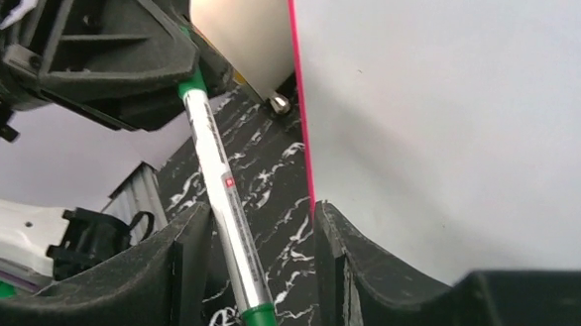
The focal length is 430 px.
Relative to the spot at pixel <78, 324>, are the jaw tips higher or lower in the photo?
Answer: higher
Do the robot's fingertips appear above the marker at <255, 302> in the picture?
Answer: yep
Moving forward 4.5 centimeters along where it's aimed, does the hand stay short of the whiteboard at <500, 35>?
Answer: yep
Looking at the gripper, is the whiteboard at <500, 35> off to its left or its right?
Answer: right
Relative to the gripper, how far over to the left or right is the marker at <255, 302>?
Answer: left by 0.1 centimeters
